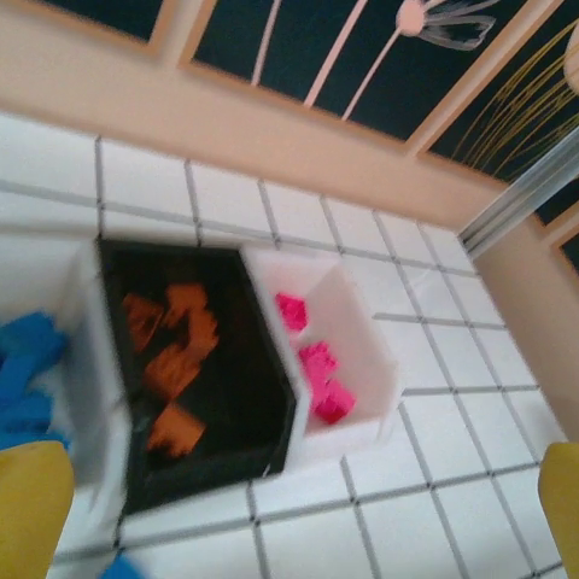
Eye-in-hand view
Tell me which way, left or right, the TCP should go for the containers seen at x=204, y=472. left
How far back from the lens is the containers seen at x=204, y=472? Roughly is fine. approx. 31 cm
vertical gripper-frame offset to the containers seen at x=204, y=472? Roughly is fine. down: 17 cm
